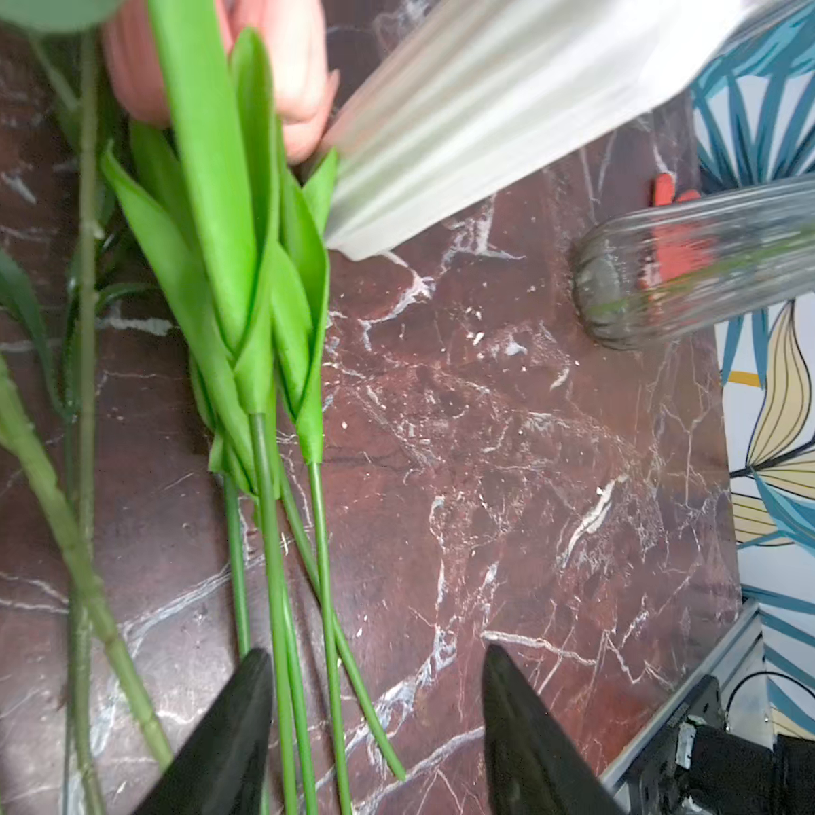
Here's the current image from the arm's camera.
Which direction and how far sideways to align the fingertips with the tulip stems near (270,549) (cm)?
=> 3 centimeters to the left
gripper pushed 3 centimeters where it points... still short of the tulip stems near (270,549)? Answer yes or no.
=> yes
